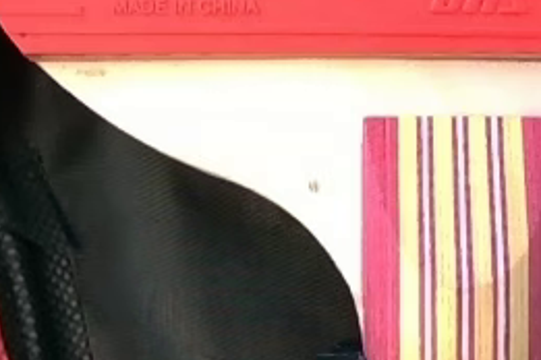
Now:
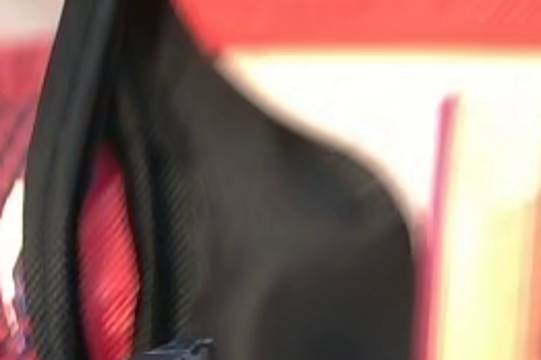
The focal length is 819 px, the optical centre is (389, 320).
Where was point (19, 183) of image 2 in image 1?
out of view
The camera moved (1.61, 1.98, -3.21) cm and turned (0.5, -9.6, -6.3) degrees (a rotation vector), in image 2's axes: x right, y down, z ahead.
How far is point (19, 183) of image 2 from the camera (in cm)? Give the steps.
In image 1: out of view, so can't triangulate
Estimated depth ≈ 16.5 cm
